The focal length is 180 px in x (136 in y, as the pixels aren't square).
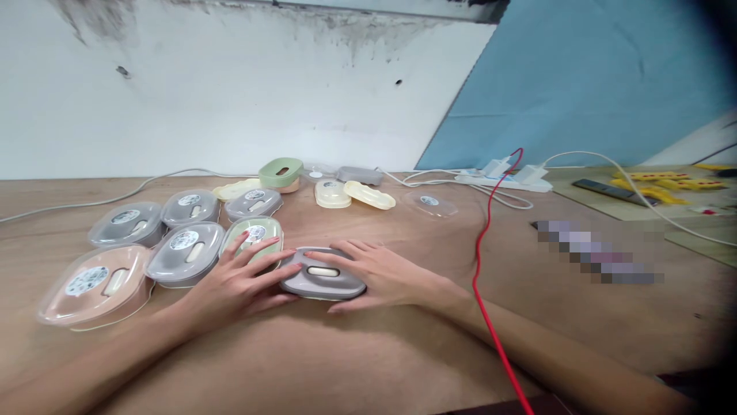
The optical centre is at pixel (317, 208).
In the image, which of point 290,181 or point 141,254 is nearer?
point 141,254

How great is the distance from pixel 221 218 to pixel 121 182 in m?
0.394

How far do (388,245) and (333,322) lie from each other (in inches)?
7.62

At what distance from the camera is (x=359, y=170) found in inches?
19.98

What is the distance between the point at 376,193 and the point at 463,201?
9.29 inches

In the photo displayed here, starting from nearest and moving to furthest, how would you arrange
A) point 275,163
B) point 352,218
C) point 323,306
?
point 323,306 < point 352,218 < point 275,163

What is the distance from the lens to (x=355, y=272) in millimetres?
251

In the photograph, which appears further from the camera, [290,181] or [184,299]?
[290,181]

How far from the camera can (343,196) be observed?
1.531ft

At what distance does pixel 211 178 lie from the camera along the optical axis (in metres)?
0.550

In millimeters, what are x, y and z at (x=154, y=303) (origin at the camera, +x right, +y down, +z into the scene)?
(-240, 185, 268)

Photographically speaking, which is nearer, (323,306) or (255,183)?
(323,306)

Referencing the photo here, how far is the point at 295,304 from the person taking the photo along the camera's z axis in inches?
10.08

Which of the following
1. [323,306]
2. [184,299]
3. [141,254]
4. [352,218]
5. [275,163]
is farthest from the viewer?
[275,163]

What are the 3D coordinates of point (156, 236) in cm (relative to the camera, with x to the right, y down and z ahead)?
(-30.3, 6.9, 34.3)

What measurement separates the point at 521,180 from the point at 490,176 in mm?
81

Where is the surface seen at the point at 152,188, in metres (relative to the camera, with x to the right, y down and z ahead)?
(-0.464, -0.072, 0.510)

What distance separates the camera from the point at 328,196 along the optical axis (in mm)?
464

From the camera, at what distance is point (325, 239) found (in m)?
0.361

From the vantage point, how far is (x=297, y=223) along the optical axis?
15.82 inches

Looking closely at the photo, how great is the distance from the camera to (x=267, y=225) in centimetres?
32.9

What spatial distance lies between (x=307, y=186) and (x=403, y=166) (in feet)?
1.136

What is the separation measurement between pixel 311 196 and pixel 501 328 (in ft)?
1.379
